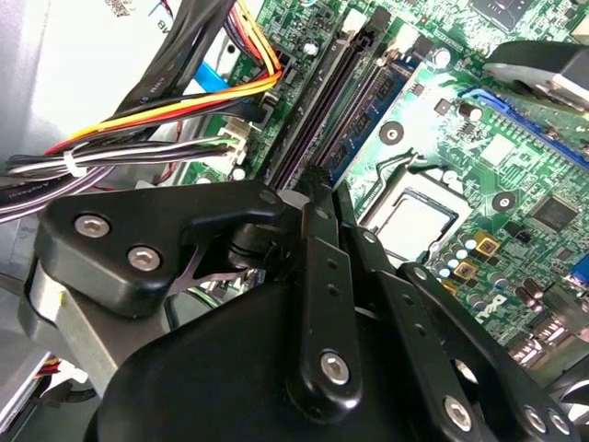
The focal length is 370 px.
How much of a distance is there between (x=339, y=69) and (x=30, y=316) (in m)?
0.141

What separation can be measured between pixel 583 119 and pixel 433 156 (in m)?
0.079

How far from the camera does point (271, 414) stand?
61mm

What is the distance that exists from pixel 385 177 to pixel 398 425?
0.136 m

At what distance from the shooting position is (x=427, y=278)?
12.5cm

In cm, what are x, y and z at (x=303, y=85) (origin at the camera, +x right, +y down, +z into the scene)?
(0.5, -6.1, 16.7)

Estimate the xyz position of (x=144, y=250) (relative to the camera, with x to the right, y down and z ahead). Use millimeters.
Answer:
(-31, 7, 76)

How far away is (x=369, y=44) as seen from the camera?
0.146 m

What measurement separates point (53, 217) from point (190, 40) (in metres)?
0.066

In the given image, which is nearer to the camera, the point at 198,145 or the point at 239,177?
the point at 198,145

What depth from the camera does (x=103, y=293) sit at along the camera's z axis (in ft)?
0.231

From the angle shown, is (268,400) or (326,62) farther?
(326,62)

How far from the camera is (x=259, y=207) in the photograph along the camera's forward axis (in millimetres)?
110

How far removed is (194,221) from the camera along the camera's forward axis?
0.092 meters

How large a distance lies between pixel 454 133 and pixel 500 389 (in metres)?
0.126

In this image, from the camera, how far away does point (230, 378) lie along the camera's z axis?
63 millimetres

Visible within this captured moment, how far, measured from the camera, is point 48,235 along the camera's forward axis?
0.069 metres

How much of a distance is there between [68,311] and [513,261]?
0.739ft

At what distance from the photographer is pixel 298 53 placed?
0.529ft

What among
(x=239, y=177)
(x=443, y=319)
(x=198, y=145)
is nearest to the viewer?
(x=443, y=319)

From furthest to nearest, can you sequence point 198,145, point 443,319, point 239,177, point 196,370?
point 239,177 > point 198,145 > point 443,319 > point 196,370

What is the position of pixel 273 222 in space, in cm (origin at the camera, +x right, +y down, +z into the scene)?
(-0.6, 0.1, 11.5)

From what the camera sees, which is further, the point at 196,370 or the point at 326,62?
the point at 326,62
